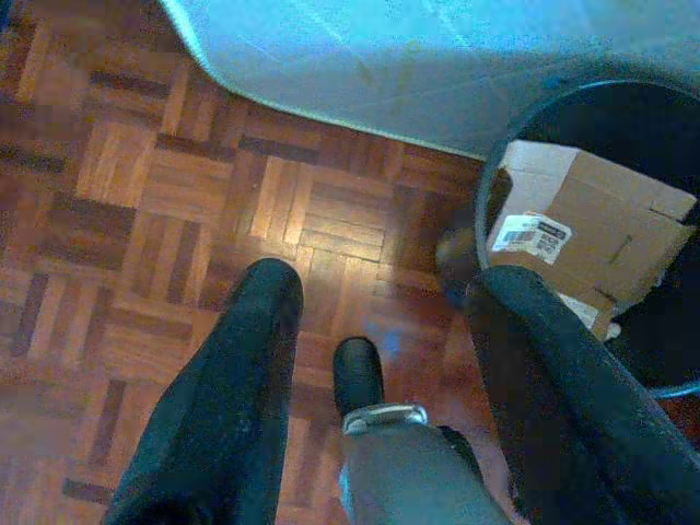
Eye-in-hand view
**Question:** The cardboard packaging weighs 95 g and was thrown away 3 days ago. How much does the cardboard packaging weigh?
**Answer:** The cardboard packaging weighs 95 g.

**Question:** Identify whichever of the white label at 528,233 and the parquet floor at 164,197 lies farther from the camera.
**Answer:** The parquet floor.

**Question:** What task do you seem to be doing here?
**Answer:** Possibly putting rubbish in a bin

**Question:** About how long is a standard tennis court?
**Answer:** About 24 metres

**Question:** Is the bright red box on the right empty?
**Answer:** The box on the right isn't red; it's brown cardboard, and I can't tell whether it's empty.

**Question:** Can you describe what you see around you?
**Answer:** I'm looking down at a brown wooden floor laid in a pattern of small strips, with two dark gripper fingers reaching into view. On the right is a dark round container with a piece of labelled cardboard packaging in it. A pale, bluish surface with a lighter edge runs along the top.

